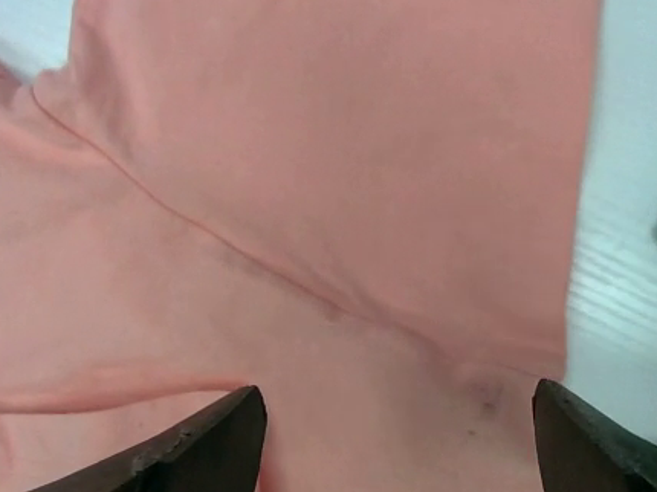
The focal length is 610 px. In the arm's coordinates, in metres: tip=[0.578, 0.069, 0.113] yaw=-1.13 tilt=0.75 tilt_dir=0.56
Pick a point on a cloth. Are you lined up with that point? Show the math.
Cloth: pixel (289, 176)
Going straight down, the gripper lands at: (428, 343)
Offset right in the image ≈ -0.050 m
Offset up in the image ≈ 0.061 m
Image right, in the arm's axes = (cos(yaw), sin(yaw)) = (cos(-1.13), sin(-1.13)) = (0.427, -0.904)
Image up, in the arm's axes = (-sin(yaw), cos(yaw)) = (0.904, 0.427)
Move = offset right · image right + offset up · image up = -0.050 · (0.427, -0.904) + 0.061 · (0.904, 0.427) = (0.034, 0.071) m
New position = tip + move = (0.578, 0.069) + (0.034, 0.071) = (0.612, 0.140) m
Distance to move = √(0.034² + 0.071²) = 0.079 m
Lined up (within 0.02 m)? 0.079 ≥ 0.02, so no
